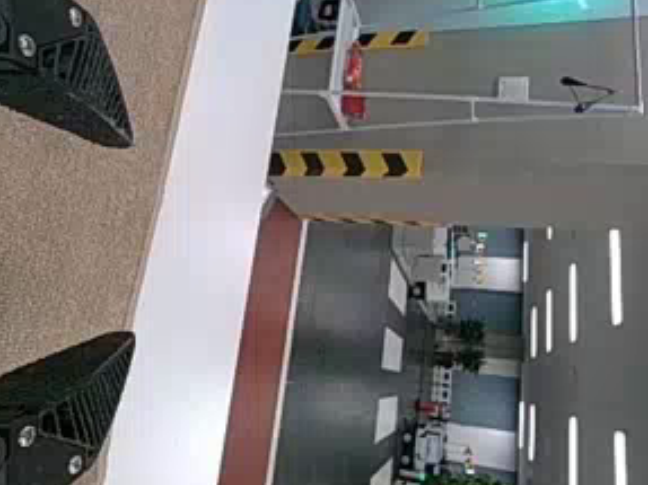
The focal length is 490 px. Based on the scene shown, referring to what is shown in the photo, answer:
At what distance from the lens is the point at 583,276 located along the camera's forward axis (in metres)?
7.538

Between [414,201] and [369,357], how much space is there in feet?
11.520

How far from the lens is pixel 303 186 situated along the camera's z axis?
97.00 inches

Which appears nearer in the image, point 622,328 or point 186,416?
point 186,416

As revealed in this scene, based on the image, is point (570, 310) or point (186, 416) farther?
point (570, 310)

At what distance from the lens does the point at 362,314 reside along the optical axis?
5189 mm

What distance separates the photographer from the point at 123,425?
33.5 centimetres

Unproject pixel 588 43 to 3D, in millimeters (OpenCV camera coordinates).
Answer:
(1100, -829, 2040)

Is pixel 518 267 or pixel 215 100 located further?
pixel 518 267

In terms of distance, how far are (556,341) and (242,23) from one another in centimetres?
1007.7

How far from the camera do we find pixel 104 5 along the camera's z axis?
29.5 centimetres

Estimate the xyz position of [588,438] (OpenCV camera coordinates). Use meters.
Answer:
(3.607, 2.687, 6.747)

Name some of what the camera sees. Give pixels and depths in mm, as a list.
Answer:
- flat towel (32,228): 253 mm

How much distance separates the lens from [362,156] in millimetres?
2197

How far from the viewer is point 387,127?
209.0 centimetres

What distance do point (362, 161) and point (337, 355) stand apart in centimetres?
251.9

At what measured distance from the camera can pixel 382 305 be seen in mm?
6360

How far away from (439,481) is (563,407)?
248.6 centimetres
